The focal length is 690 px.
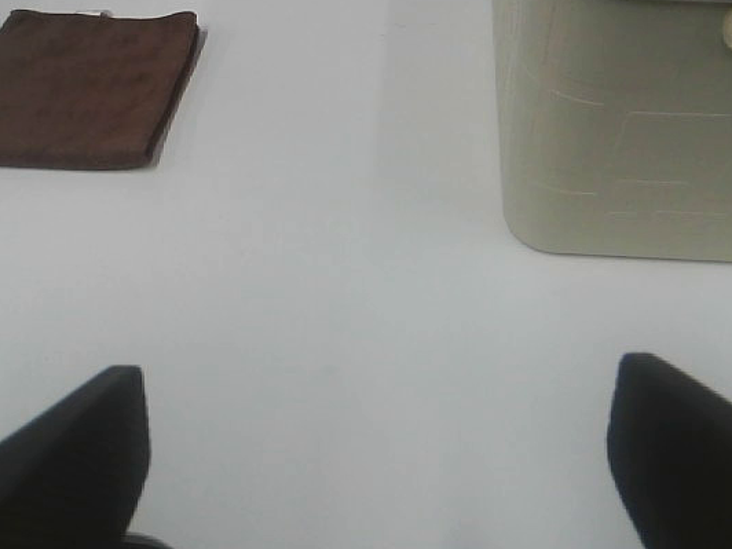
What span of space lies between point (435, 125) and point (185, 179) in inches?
7.35

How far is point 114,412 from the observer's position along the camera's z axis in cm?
10.7

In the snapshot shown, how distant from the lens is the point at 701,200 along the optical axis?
0.38 m

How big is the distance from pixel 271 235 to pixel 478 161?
15.7 cm

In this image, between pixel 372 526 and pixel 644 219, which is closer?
pixel 372 526

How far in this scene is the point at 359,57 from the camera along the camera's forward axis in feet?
1.83

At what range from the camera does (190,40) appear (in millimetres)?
556

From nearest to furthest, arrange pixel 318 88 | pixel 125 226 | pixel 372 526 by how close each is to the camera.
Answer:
pixel 372 526 → pixel 125 226 → pixel 318 88

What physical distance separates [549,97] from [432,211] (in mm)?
142

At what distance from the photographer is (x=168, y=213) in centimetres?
46.5

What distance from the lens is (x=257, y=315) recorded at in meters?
0.42

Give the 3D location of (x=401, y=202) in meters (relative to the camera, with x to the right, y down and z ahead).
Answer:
(0.024, -0.049, 0.467)

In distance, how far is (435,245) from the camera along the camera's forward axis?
0.45m

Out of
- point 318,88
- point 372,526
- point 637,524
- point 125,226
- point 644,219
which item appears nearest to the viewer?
point 637,524

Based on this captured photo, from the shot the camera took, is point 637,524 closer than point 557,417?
Yes

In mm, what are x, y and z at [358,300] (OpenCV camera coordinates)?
(-5, 16, 422)

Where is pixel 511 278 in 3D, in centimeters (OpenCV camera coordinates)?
(9.0, 0.2, 42.9)

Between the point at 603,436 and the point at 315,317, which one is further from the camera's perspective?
the point at 315,317

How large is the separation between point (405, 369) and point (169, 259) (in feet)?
0.55

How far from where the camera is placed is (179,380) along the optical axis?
394mm

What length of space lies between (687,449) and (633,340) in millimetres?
324

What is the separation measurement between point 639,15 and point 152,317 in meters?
0.31

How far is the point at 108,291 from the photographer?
0.43m
